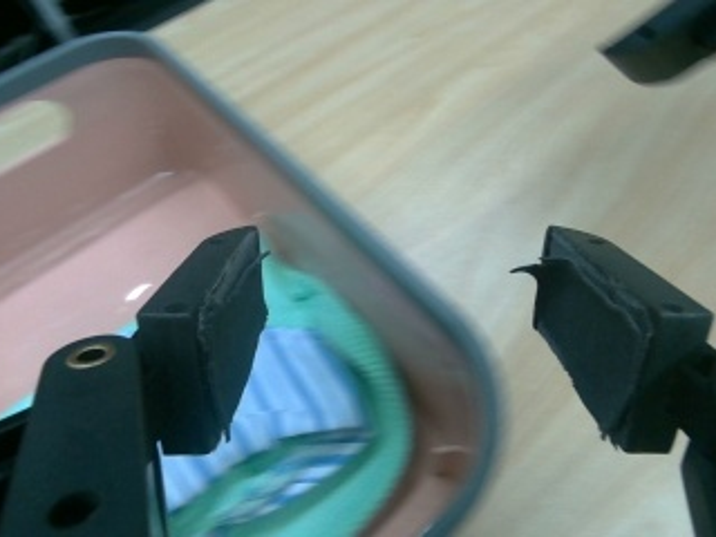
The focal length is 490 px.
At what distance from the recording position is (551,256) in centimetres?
9.9

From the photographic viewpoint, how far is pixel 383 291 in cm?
16.6

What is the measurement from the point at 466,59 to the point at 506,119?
68mm

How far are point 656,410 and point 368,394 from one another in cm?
12.4

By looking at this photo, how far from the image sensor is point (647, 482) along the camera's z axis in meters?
0.183

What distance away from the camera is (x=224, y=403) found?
0.081 m

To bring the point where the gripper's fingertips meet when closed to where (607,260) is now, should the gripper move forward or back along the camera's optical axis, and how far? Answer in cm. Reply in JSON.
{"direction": "back", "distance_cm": 2.5}

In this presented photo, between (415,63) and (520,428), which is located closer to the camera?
(520,428)

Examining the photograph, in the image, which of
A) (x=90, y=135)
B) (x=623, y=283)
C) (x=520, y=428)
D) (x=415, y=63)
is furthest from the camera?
(x=415, y=63)

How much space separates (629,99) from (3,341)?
380 mm

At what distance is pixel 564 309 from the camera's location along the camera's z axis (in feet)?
0.307

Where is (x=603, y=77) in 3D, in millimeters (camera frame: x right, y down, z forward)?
(159, -124, 309)

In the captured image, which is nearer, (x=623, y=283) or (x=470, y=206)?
(x=623, y=283)

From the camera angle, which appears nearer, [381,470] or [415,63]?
[381,470]

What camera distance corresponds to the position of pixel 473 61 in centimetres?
33.6

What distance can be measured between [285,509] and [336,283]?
0.087 m

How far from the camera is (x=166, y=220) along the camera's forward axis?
0.922ft

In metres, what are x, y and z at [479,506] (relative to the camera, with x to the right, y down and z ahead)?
(0.047, 0.092, 0.186)

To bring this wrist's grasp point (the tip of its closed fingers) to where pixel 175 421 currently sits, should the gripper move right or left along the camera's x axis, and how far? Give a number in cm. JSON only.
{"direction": "left", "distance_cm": 4.1}

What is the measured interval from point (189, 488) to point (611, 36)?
37.2 centimetres

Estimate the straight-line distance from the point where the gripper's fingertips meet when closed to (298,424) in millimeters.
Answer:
92

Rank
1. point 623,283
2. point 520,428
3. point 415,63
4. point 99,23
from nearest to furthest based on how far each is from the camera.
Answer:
point 623,283 → point 520,428 → point 415,63 → point 99,23

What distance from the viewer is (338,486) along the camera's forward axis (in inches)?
7.09

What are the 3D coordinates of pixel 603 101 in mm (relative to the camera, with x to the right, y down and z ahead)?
(152, -103, 297)

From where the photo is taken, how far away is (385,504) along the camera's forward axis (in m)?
0.183

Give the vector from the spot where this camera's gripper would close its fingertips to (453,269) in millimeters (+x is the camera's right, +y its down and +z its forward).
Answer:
(36, -1, 134)

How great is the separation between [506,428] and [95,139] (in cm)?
25.6
